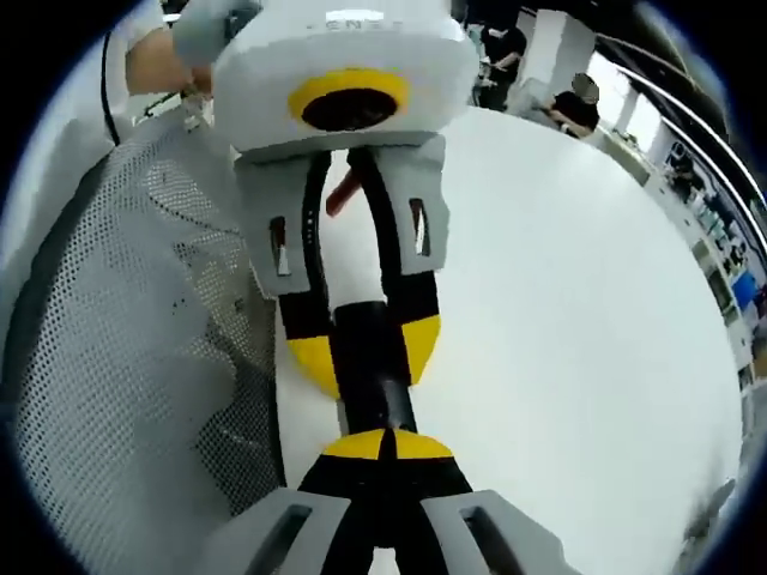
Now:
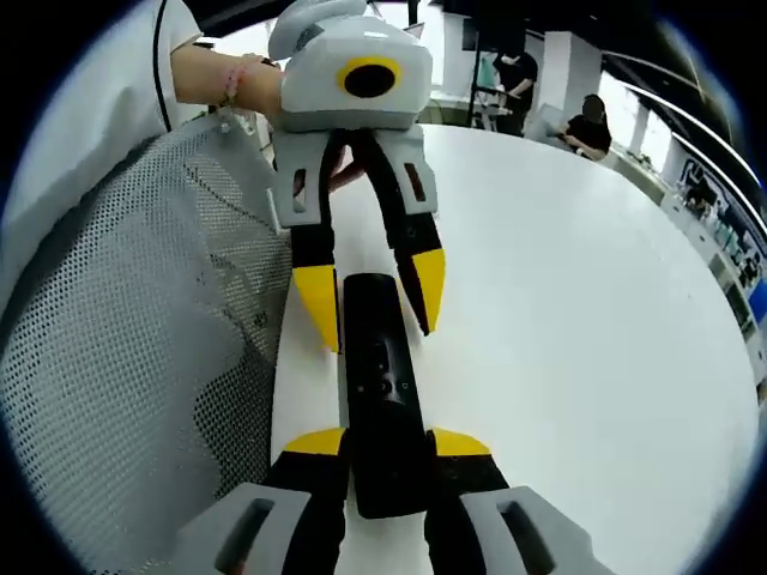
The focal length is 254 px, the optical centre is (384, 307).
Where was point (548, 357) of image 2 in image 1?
[541, 385]
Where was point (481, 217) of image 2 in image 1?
[476, 222]
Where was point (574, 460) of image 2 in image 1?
[558, 478]
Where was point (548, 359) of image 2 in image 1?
[541, 387]
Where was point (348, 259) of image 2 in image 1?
[338, 283]
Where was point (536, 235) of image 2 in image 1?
[532, 242]
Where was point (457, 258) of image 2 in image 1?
[454, 277]
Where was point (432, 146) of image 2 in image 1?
hidden
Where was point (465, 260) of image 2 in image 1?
[462, 280]
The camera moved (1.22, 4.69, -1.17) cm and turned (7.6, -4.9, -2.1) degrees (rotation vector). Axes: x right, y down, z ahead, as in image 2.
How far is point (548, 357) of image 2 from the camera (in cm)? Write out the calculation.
In image 1: (541, 385)
Lens distortion: too large to triangulate
Depth ≈ 14.9 cm
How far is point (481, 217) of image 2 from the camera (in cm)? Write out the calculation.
In image 1: (476, 222)
Lens distortion: too large to triangulate
Depth ≈ 25.2 cm
